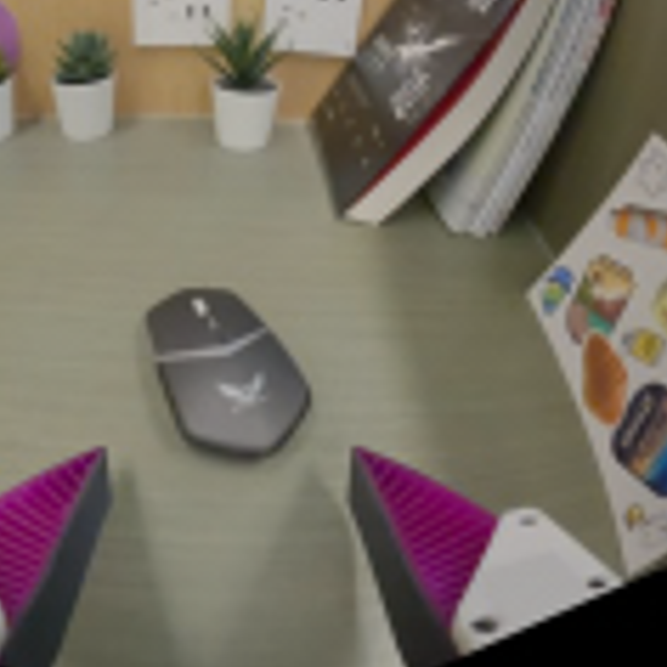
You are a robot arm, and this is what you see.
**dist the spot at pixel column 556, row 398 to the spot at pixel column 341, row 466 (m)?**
About 0.144 m, straight-line.

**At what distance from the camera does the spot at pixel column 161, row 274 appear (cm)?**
About 28.8 cm from the camera.

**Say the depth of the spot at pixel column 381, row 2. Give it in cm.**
That's 38.5 cm.

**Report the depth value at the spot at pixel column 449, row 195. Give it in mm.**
Approximately 371 mm.

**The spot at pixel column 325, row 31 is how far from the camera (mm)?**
I'd estimate 394 mm.

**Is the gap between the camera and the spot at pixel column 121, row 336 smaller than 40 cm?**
Yes

